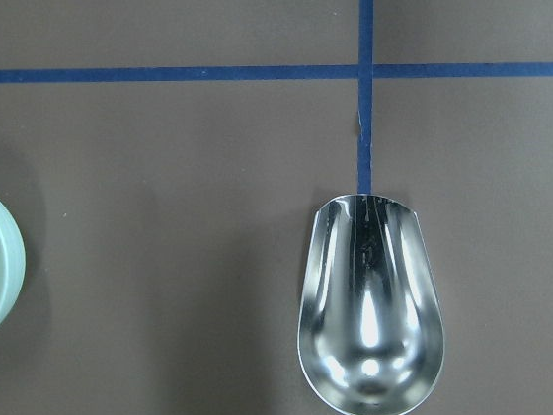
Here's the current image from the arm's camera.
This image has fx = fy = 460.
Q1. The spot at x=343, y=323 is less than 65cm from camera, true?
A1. yes

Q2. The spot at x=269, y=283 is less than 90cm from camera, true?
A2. yes

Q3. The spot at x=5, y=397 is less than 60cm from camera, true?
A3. yes

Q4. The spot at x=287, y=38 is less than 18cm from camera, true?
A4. no

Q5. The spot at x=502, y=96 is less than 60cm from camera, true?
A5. yes

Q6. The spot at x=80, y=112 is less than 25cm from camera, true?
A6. no

